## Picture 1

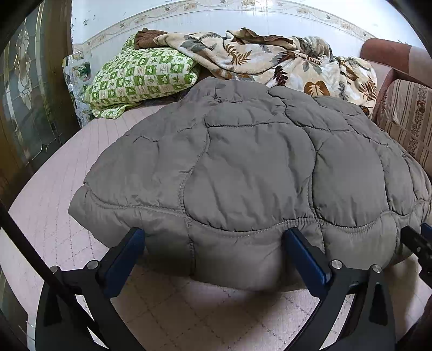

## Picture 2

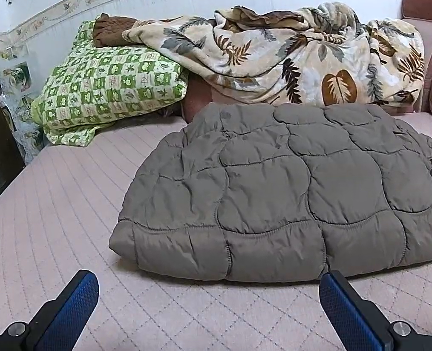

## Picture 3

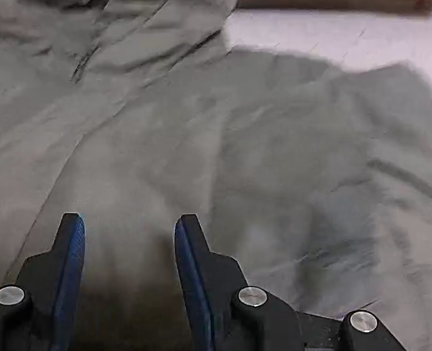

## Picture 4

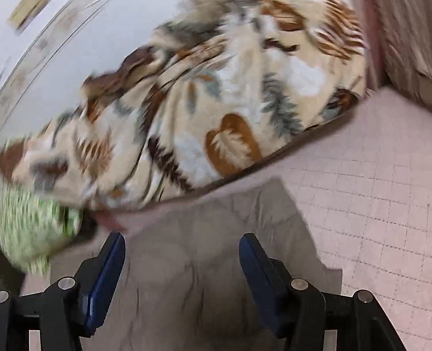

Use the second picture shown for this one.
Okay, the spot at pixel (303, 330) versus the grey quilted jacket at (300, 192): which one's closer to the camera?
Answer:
the spot at pixel (303, 330)
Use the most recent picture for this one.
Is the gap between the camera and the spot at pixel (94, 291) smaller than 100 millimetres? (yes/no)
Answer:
yes
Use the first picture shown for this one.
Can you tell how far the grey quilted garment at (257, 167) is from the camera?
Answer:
113 millimetres
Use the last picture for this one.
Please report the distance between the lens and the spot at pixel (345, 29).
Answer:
345 millimetres
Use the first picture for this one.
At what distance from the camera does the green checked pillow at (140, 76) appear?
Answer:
453 millimetres
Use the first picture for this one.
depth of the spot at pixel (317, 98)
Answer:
239 millimetres
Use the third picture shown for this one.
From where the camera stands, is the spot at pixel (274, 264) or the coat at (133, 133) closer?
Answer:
the spot at pixel (274, 264)
